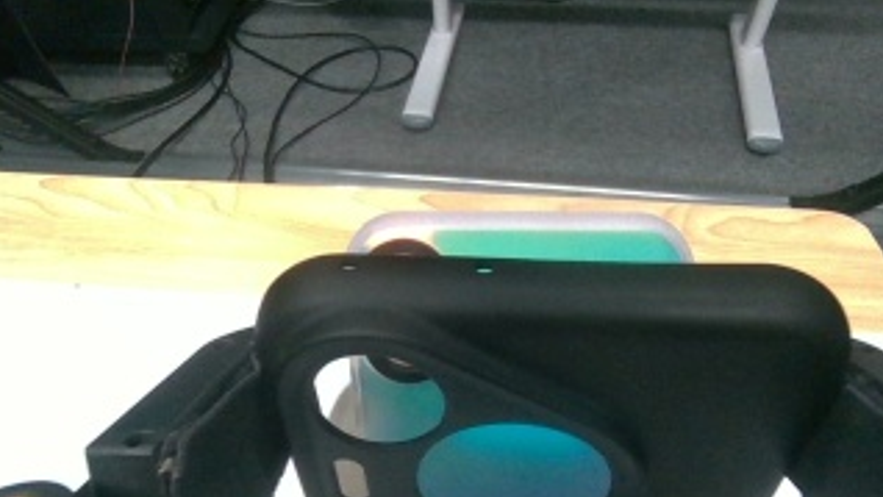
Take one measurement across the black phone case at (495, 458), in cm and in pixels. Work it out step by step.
Actual span ≈ 7.1 cm
Edge pixels: (292, 458), (792, 458)
Apparent span = 792 − 292 = 500 px
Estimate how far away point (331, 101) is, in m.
1.42
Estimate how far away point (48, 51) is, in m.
1.25
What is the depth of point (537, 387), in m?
0.08
